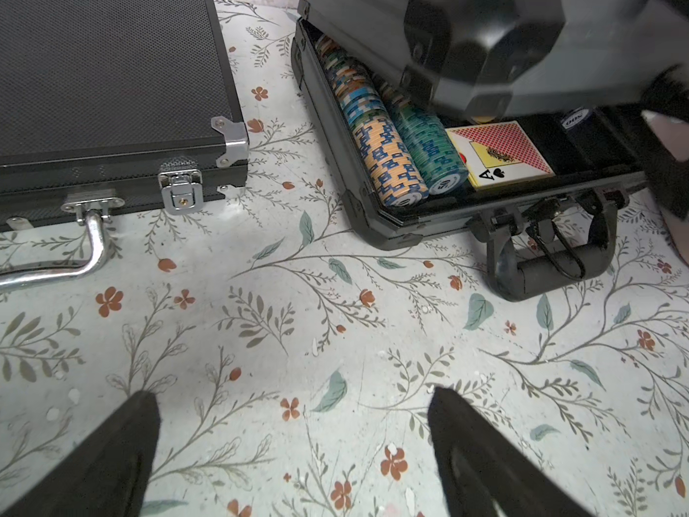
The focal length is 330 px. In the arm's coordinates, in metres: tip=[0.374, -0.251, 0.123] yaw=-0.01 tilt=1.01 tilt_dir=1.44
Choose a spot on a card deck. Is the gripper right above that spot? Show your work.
Card deck: at (502, 156)
Going straight down, the gripper lands at: (266, 416)
Offset right in the picture ≈ 0.189 m
Offset up in the picture ≈ 0.182 m
Picture right, in the arm's axes = (cos(yaw), sin(yaw)) = (cos(-0.01), sin(-0.01)) = (1.000, -0.010)
Picture up, in the arm's axes = (-sin(yaw), cos(yaw)) = (0.010, 1.000)
Move = offset right × picture right + offset up × picture up = 0.189 × (1.000, -0.010) + 0.182 × (0.010, 1.000) = (0.191, 0.180) m
New position = tip + move = (0.374, -0.251) + (0.191, 0.180) = (0.565, -0.071) m
Distance to move = √(0.191² + 0.180²) = 0.262 m
Lined up (within 0.02 m)? 0.262 ≥ 0.02, so no
